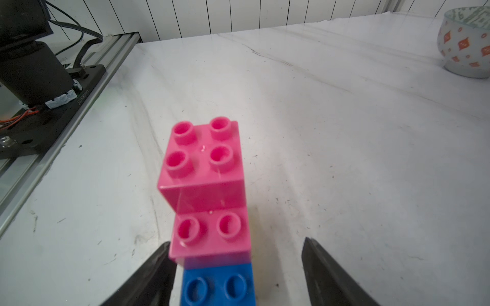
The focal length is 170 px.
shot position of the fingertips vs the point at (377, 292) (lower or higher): higher
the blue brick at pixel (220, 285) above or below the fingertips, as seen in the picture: below
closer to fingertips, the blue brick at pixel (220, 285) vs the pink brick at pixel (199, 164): the blue brick
